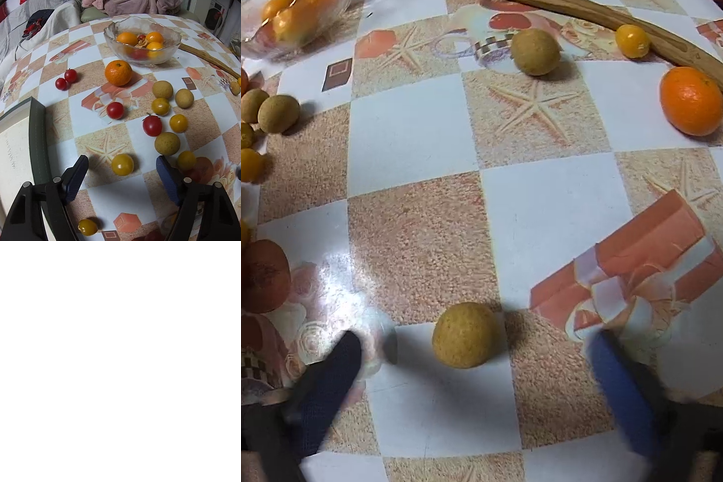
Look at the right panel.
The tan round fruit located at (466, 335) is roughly 2.4 centimetres across.
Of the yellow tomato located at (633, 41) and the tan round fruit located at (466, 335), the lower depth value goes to the tan round fruit.
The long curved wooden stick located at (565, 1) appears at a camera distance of 14.3 centimetres.
